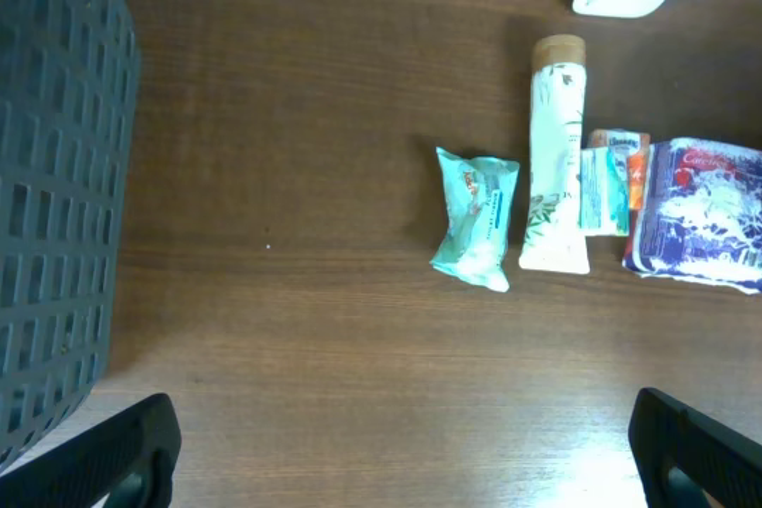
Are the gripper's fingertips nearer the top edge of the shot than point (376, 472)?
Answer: Yes.
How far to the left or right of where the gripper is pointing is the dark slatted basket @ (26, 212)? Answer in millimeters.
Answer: Probably 202 mm to the left.
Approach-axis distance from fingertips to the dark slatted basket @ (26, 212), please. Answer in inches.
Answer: Estimated 6.0 in.
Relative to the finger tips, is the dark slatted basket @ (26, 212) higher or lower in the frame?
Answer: In the frame, the dark slatted basket @ (26, 212) appears higher than the finger tips.
